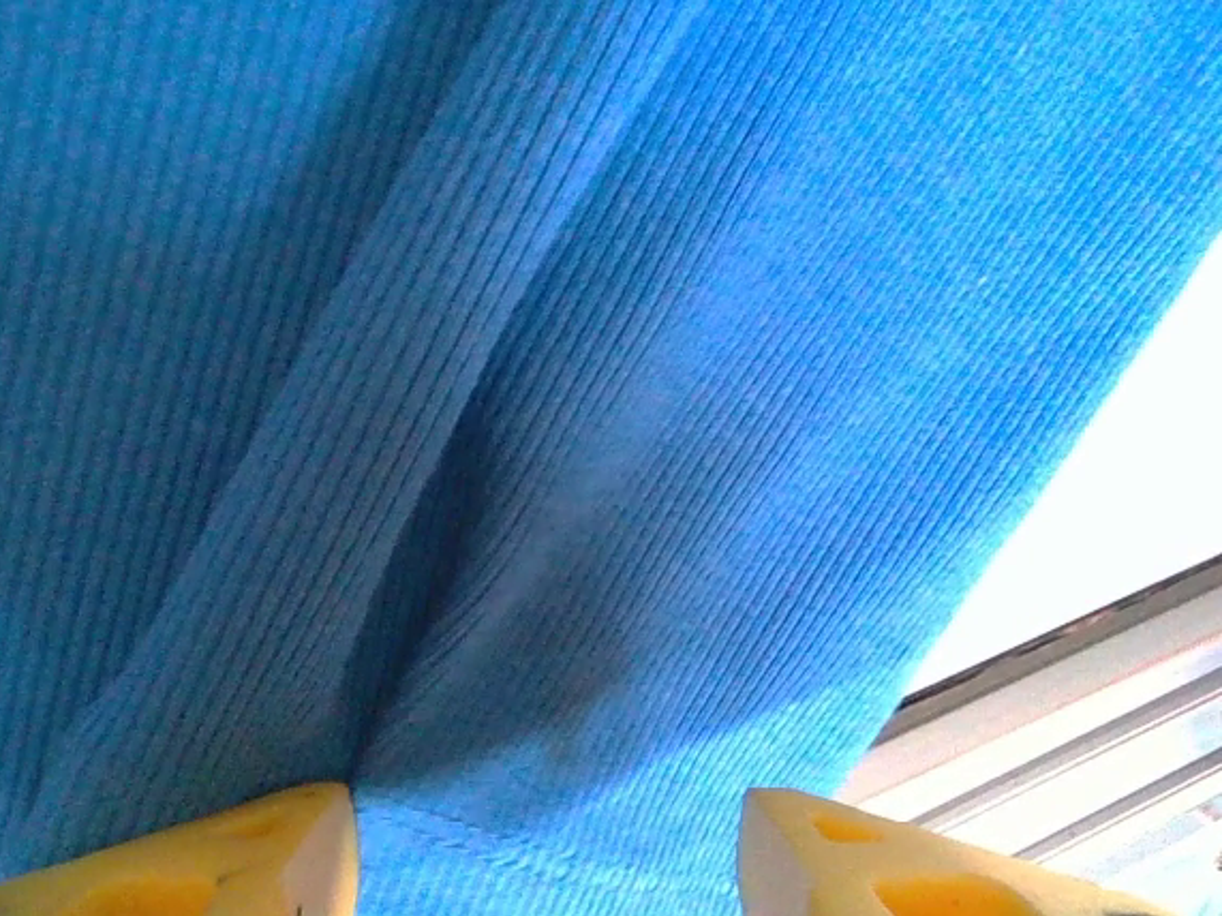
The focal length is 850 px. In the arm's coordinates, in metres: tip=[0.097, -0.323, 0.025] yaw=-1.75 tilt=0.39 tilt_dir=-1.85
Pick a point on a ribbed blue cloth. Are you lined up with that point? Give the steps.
Ribbed blue cloth: pixel (602, 429)
Spot straight below the gripper: (521, 780)
Offset right in the image ≈ 0.011 m
Offset up in the image ≈ 0.042 m
Image right, in the arm's axes = (cos(yaw), sin(yaw)) = (cos(-1.75), sin(-1.75)) = (-0.178, -0.984)
Image up, in the arm's axes = (-sin(yaw), cos(yaw)) = (0.984, -0.178)
Move = offset right × image right + offset up × image up = 0.011 × (-0.178, -0.984) + 0.042 × (0.984, -0.178) = (0.039, -0.018) m
Goal = tip + move = (0.097, -0.323) + (0.039, -0.018) = (0.136, -0.341) m
Distance to move = √(0.039² + (-0.018)²) = 0.043 m
Lined up (within 0.02 m)? 0.043 ≥ 0.02, so no
